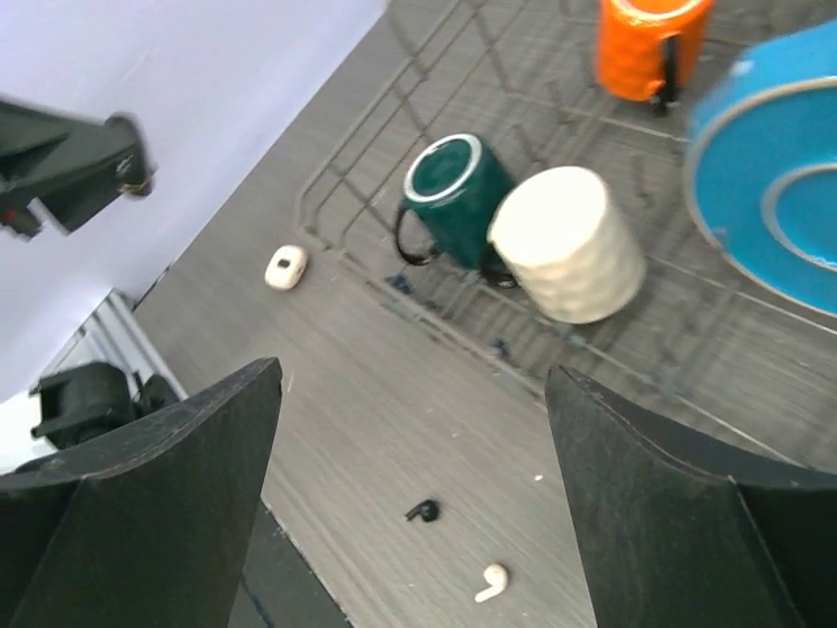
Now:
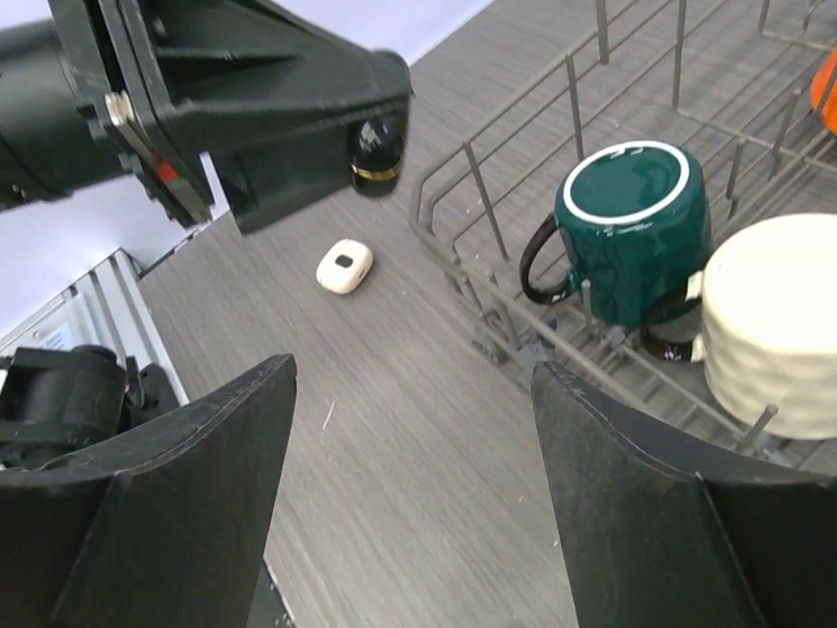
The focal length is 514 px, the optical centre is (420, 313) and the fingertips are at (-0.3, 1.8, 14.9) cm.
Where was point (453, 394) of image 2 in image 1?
[376, 347]
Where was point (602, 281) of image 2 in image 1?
[448, 241]
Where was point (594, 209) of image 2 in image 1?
[425, 192]
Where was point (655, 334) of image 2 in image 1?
[495, 270]
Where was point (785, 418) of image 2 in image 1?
[566, 309]
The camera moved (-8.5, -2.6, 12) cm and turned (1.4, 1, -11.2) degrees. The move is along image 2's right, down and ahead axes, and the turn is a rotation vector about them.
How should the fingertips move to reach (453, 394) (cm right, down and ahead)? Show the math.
In image 1: (376, 347)
Lens distortion: small
With the camera's turn undone = (376, 347) rotated by (-1.4, -1, 11.2) degrees = (360, 350)
Disparity in x = 360 - 453 = -93 px
Pixels from centre = 360 - 420 = -60 px
Depth = (focal length · move right - pixels from centre · move ahead) / disparity = (514 · (-8.5) - (-60) · 12) / (-93) = (-4369 - (-720)) / (-93) = -3649 / (-93) = 39.2 cm
Right of the camera = (x - centre x) · depth / focal length = (453 - 420) · 39.2 / 514 = 2.5 cm
Down from the camera = (y - centre y) · depth / focal length = (394 - 313) · 39.2 / 514 = 6.2 cm
From the fingertips = (right, down, depth) - fingertips = (2.5, 6.2, 39.2) - (-0.3, 1.8, 14.9) = (2.8, 4.4, 24.3) cm
Would the fingertips close on that exact spot? no
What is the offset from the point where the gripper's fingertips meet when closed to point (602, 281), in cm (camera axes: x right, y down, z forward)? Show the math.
In image 1: (448, 241)
Lens distortion: small
With the camera's turn undone = (448, 241) rotated by (-1.4, -1, 11.2) degrees = (451, 260)
Disparity in x = 451 - 602 = -151 px
Pixels from centre = 451 - 420 = 31 px
Depth = (focal length · move right - pixels from centre · move ahead) / disparity = (514 · (-8.5) - 31 · 12) / (-151) = (-4369 - 372) / (-151) = -4741 / (-151) = 31.4 cm
Right of the camera = (x - centre x) · depth / focal length = (602 - 420) · 31.4 / 514 = 11.1 cm
Down from the camera = (y - centre y) · depth / focal length = (281 - 313) · 31.4 / 514 = -2.0 cm
From the fingertips = (right, down, depth) - fingertips = (11.1, -2.0, 31.4) - (-0.3, 1.8, 14.9) = (11.4, -3.8, 16.5) cm
Would the fingertips close on that exact spot? no
